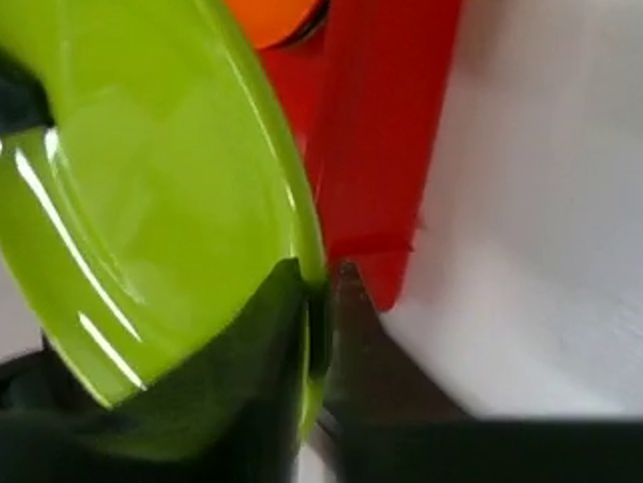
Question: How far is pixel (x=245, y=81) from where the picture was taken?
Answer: Pixel (x=245, y=81) sits about 12.7 centimetres away.

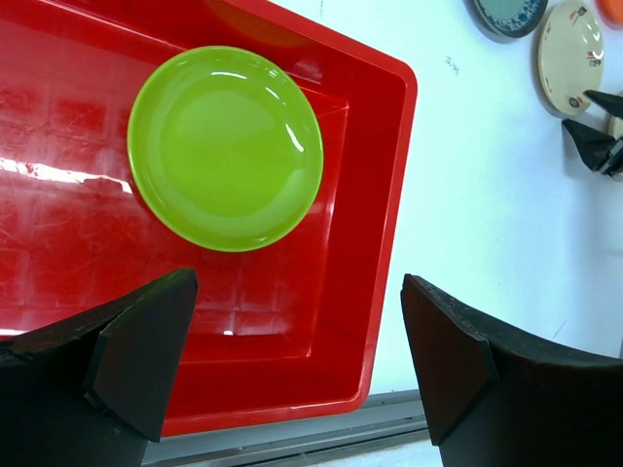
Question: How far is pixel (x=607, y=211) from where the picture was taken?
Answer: Pixel (x=607, y=211) sits about 63.9 centimetres away.

